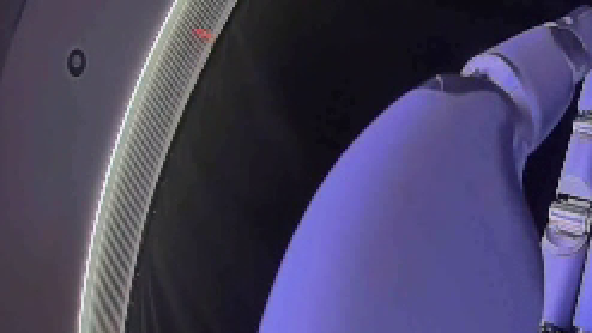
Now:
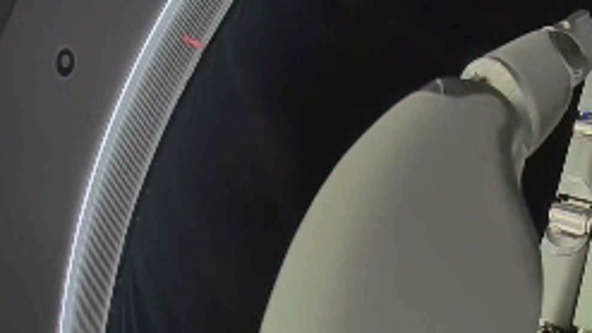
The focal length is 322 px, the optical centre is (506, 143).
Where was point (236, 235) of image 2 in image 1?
[253, 222]
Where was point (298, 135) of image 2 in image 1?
[312, 118]
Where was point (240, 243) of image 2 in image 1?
[258, 228]
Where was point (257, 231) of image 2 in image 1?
[274, 215]
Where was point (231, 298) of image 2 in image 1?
[249, 283]
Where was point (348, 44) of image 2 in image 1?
[360, 25]
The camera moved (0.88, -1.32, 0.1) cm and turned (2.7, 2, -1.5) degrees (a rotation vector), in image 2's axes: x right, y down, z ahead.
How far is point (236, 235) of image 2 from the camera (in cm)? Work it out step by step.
In image 1: (253, 222)
Lens distortion: too large to triangulate
Depth by eye ≈ 63.0 cm
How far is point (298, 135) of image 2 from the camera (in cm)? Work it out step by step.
In image 1: (312, 118)
Lens distortion: too large to triangulate
Depth by eye ≈ 69.6 cm
